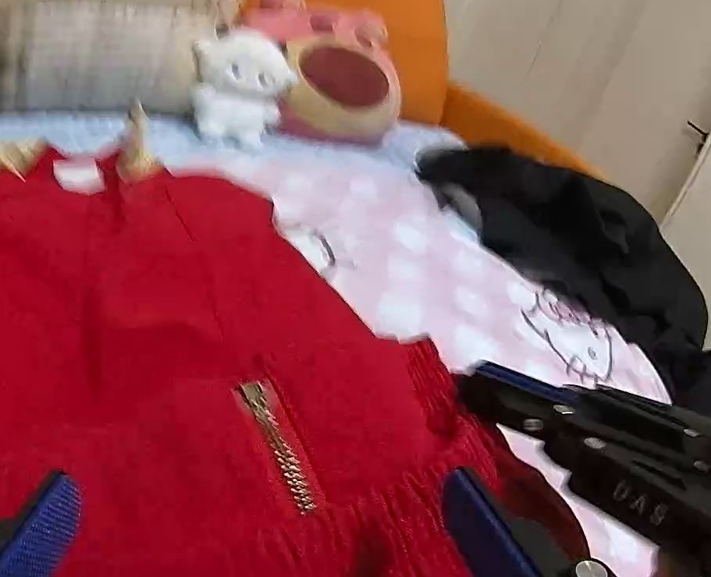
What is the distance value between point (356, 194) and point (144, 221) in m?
0.344

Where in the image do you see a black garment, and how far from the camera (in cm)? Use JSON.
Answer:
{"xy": [578, 240], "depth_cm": 60.1}

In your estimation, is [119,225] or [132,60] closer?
[119,225]

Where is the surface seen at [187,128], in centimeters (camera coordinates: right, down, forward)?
(-22.9, -23.5, 63.3)

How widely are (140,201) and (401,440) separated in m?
0.265

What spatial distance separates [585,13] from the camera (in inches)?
70.64

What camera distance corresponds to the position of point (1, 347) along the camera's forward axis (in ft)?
0.680

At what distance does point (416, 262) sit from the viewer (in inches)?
20.00

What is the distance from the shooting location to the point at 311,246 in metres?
0.464

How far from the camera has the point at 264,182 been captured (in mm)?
563

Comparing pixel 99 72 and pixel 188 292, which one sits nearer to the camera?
pixel 188 292

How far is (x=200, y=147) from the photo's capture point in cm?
59.6

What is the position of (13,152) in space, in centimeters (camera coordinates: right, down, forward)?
(-30.2, -13.7, 34.7)

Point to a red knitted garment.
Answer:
(172, 389)

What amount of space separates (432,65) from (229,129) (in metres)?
0.646

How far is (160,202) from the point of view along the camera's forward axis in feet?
1.130

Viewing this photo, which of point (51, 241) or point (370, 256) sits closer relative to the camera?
point (51, 241)

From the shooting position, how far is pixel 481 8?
149.8 centimetres

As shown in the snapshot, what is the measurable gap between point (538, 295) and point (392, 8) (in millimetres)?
739
